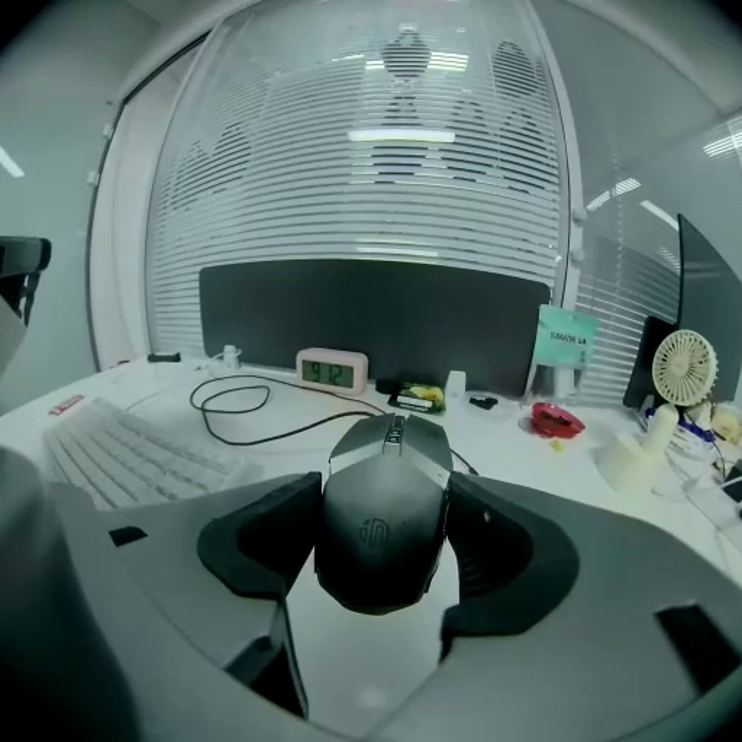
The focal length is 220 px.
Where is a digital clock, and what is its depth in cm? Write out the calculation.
Pixel: (341, 371)
Opposite edges: (329, 390), (334, 350)
Apparent size = sqrt((334 - 329)**2 + (390 - 350)**2) = 40 px
Real size ~ 7.9 cm
Depth = focal length * real size / apparent size = 220 * 7.9 / 40 = 43.5 cm
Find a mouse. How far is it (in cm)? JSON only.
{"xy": [383, 510], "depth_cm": 7.5}
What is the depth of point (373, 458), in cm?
8.6
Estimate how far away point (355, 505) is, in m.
0.076
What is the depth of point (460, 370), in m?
0.425
